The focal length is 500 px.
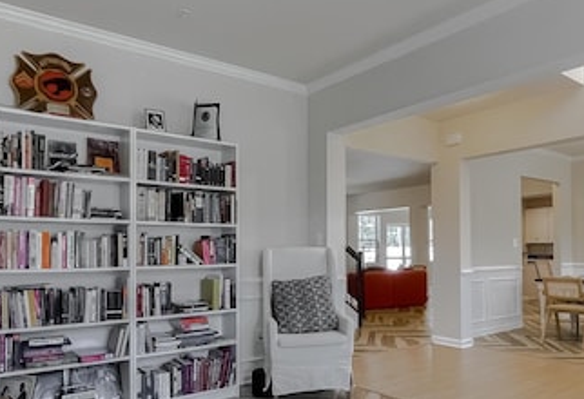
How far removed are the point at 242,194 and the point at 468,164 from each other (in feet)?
9.53

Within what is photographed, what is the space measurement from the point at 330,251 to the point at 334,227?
0.86ft

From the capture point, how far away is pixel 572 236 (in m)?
7.35

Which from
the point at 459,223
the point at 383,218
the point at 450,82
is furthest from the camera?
the point at 383,218

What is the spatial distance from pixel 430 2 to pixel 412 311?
6.21 meters

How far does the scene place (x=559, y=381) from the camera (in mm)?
3567

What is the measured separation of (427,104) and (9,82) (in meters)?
2.64

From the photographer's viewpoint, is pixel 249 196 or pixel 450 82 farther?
pixel 249 196

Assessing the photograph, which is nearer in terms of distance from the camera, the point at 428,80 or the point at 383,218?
the point at 428,80

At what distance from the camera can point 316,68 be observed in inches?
162

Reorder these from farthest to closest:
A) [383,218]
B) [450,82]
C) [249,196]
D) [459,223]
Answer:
[383,218], [459,223], [249,196], [450,82]

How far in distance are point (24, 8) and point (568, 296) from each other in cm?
537

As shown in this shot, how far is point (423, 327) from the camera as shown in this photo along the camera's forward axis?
6536 mm

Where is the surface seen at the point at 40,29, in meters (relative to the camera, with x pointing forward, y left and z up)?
(3.48, 1.53, 1.03)

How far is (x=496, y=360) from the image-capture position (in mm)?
4432

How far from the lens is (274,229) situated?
427 centimetres

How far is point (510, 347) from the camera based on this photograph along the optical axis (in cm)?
502

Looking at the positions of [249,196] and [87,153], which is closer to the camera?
[87,153]

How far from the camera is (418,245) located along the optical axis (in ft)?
32.8

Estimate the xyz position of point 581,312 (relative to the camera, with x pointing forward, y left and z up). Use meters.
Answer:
(4.93, -3.14, -1.22)

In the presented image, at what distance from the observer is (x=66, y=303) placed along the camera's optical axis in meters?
3.13

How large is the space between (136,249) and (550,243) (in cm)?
884

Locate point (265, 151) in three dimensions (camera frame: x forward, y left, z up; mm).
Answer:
(4301, 190, 380)
